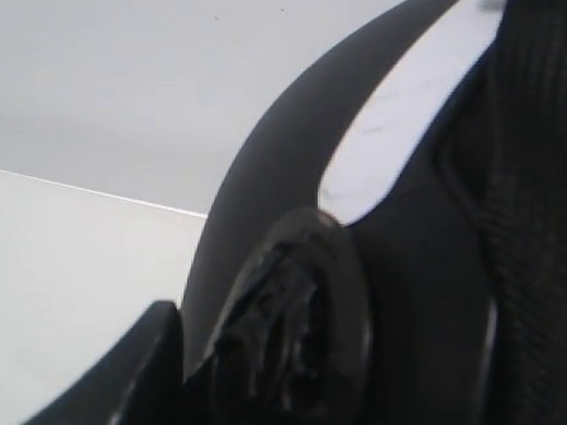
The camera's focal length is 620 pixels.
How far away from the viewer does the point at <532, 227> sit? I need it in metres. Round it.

0.07 metres

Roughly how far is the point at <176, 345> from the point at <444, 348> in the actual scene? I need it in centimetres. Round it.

4 centimetres

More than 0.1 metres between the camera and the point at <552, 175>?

no

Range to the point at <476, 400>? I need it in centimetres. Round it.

7 centimetres

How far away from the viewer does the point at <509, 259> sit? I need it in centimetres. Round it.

7 centimetres

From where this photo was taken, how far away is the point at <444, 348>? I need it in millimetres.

72 millimetres

